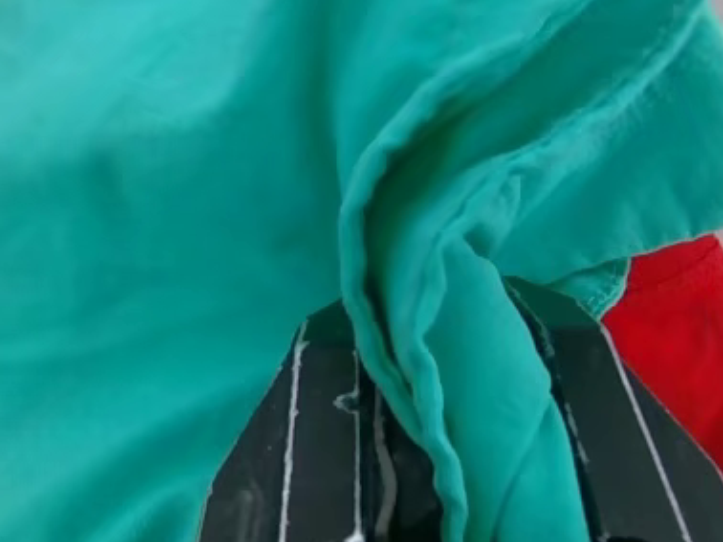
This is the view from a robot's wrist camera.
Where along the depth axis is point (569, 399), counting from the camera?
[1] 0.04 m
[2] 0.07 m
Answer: [2] 0.07 m
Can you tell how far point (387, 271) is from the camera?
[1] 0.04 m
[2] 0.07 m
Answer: [2] 0.07 m
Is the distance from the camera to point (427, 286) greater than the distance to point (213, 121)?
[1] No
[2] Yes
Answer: [1] No
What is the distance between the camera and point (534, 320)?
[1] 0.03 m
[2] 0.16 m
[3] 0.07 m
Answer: [3] 0.07 m
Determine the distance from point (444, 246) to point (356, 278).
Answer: 0.01 m.
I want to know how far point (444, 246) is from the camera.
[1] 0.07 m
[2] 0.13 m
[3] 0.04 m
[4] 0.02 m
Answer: [1] 0.07 m
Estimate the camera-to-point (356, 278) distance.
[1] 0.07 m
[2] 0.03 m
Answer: [1] 0.07 m
